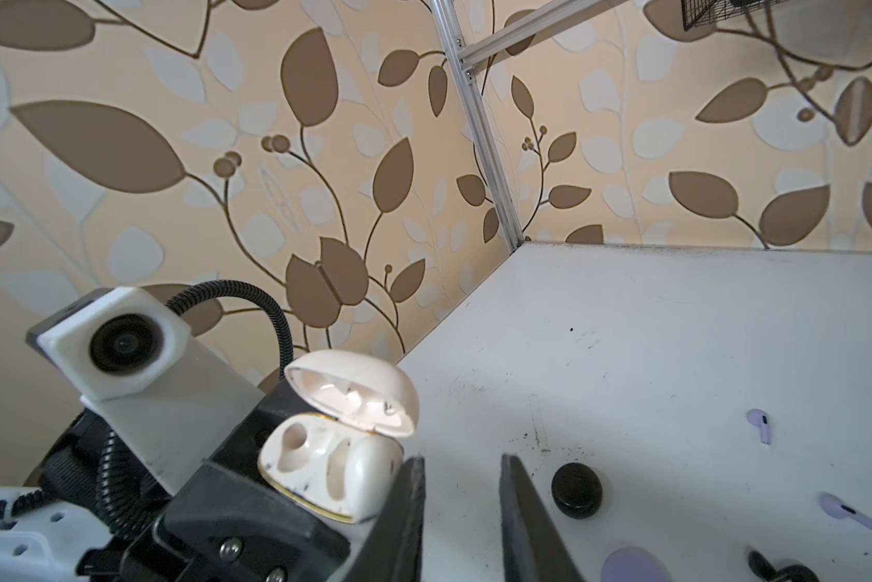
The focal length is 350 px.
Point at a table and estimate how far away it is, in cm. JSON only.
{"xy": [651, 326], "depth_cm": 50.8}
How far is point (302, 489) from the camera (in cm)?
10.3
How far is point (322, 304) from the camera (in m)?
0.64
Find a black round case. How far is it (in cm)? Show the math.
Pixel: (576, 491)
Endpoints: (553, 499), (600, 483)
Size in the image = √((600 - 553)² + (499 - 483)²) = 50 px
Real size ≈ 4.9 cm
Distance = focal length × real size / size in the image = 350 × 4.9 / 50 = 34.3 cm
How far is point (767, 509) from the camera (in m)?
0.29
